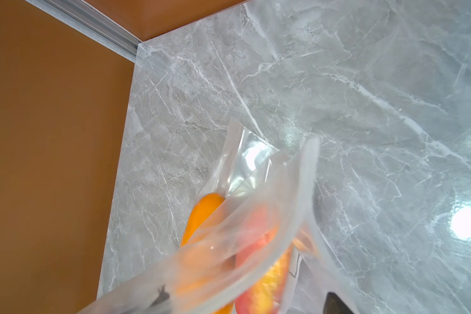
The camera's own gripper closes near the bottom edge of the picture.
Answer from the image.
Input: Is the red-and-yellow mango at (263, 294) within 50 millimetres of the gripper's line of approach? True or false?
Output: false
Input: Tell me the sideways offset of the orange mango at (204, 227) relative to the end effector. (in millimeters) Write numbers in words.
Output: fifty-nine millimetres to the left
Input: would 200 millimetres of forward travel leave the gripper short of the red-and-yellow mango at (263, 294)
True or false?
Output: false
Input: I'd like the distance from the camera to the orange mango at (204, 227). (in millimeters) Write numbers in words.
Output: two hundred eighty-two millimetres
